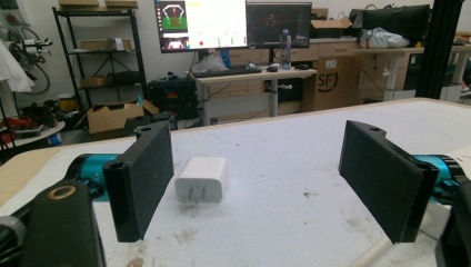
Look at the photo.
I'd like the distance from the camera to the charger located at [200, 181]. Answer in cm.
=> 23.4 cm
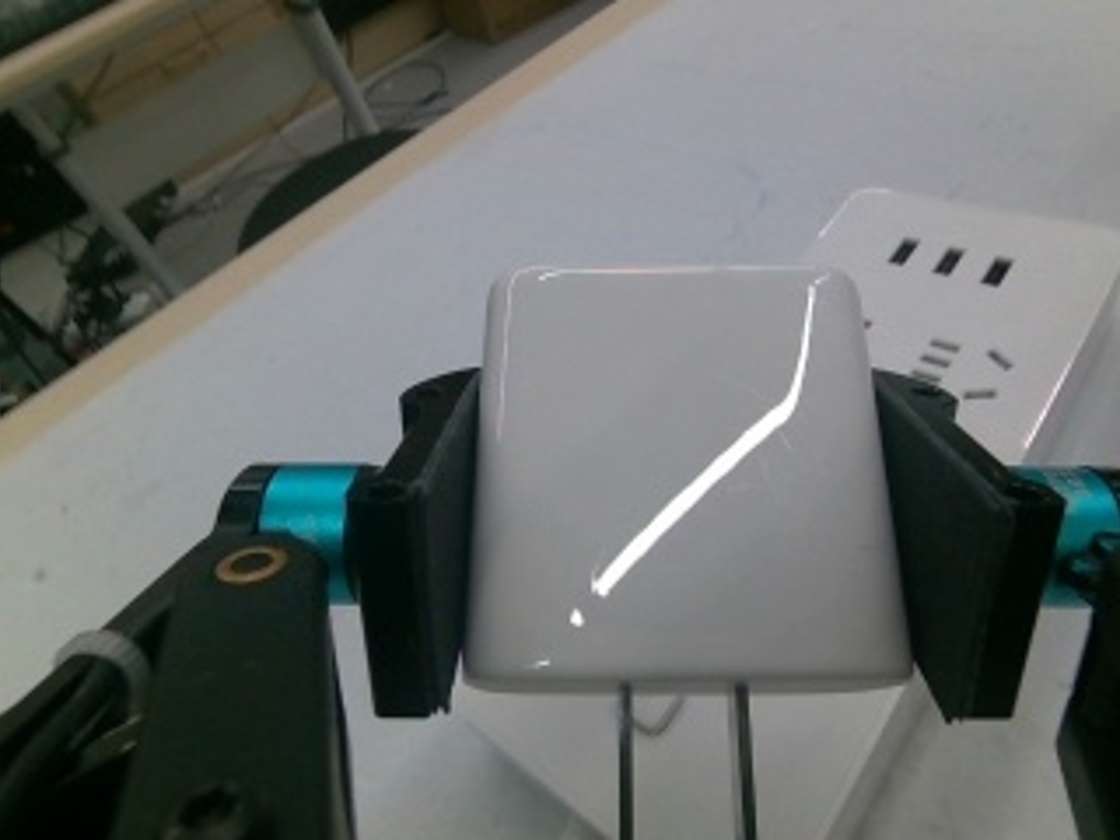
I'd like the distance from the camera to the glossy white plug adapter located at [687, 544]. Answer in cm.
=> 8.8 cm
